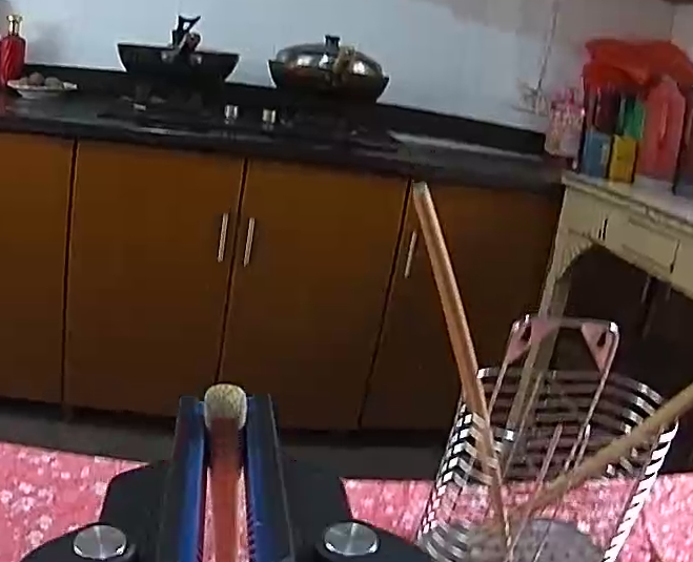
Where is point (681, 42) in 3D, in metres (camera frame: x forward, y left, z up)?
(2.076, -1.289, 0.848)

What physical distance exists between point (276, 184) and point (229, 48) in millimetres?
657

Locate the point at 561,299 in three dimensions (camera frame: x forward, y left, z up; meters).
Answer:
(1.551, -0.535, -0.049)

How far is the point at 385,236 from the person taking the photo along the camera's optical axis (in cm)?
150.7

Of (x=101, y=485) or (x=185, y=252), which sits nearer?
(x=101, y=485)

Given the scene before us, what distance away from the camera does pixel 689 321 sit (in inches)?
63.61

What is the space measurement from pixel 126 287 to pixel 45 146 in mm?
369

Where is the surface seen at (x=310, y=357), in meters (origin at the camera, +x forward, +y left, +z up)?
(1.573, 0.085, -0.186)

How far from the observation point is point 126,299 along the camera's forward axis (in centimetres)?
142.5

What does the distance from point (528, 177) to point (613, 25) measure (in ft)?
3.15

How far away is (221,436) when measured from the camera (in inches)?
4.42

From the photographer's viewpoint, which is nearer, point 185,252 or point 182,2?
point 185,252

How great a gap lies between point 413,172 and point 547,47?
3.104 ft

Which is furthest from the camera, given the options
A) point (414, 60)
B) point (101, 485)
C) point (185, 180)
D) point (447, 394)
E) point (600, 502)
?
point (414, 60)

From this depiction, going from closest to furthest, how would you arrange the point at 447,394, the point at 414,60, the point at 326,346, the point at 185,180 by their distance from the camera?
the point at 185,180
the point at 326,346
the point at 447,394
the point at 414,60

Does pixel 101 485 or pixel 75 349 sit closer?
pixel 101 485

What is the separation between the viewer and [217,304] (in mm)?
1473

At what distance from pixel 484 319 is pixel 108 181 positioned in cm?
97.3

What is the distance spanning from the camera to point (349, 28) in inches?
74.13

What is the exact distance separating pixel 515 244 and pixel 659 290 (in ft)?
1.66

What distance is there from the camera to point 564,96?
2.03 m

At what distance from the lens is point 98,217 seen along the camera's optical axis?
4.421 ft

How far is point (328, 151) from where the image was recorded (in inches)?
55.68
